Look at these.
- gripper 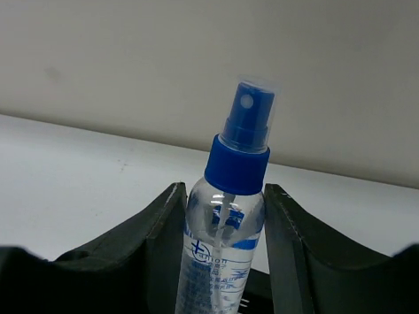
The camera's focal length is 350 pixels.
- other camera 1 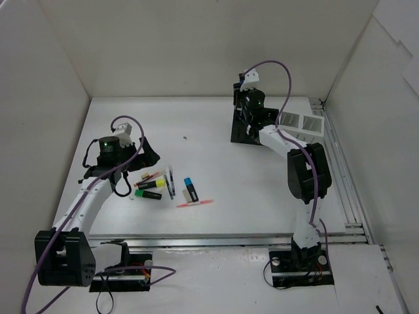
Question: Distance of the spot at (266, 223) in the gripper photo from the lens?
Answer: 5.1 inches

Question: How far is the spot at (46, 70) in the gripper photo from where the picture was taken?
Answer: 15.4 inches

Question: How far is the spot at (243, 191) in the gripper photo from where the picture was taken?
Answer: 5.1 inches

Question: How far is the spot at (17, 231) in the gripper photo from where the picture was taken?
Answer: 14.8 inches

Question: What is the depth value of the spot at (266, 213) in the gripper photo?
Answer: 5.1 inches

